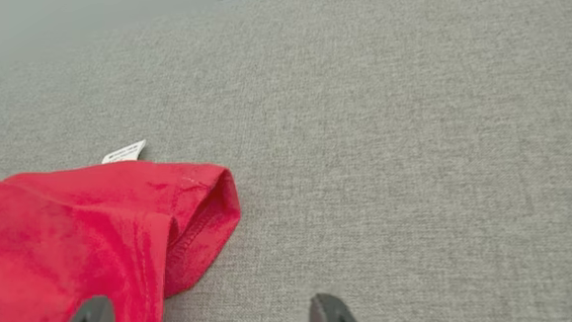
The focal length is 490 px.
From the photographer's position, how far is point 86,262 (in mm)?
168

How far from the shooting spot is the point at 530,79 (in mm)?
231

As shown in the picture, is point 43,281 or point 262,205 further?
point 262,205

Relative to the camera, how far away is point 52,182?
0.21m

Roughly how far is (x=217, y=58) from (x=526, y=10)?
16.3 cm

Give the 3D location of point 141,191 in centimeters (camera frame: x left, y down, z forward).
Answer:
(5.9, 1.2, 19.6)

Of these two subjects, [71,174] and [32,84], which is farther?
[32,84]

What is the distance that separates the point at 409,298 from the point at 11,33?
80.5cm

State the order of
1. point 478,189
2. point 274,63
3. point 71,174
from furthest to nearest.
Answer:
point 274,63
point 71,174
point 478,189

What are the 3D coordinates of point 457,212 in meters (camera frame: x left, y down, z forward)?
(-0.061, 0.019, 0.186)

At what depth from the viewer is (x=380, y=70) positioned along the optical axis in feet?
0.85

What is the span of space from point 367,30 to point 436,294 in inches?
6.70

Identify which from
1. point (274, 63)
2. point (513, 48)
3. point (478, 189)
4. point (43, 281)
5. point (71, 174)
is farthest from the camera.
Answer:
point (274, 63)

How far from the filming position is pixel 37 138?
287mm

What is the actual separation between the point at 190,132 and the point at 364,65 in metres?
0.10

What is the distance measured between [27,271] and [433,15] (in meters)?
0.24

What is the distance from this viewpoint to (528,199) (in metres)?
0.18

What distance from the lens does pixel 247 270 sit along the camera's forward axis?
186 millimetres

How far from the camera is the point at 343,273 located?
177 millimetres

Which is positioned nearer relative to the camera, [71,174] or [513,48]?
[71,174]

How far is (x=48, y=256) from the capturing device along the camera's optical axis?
0.540 feet

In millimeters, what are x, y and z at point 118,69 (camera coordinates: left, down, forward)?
(114, -63, 329)
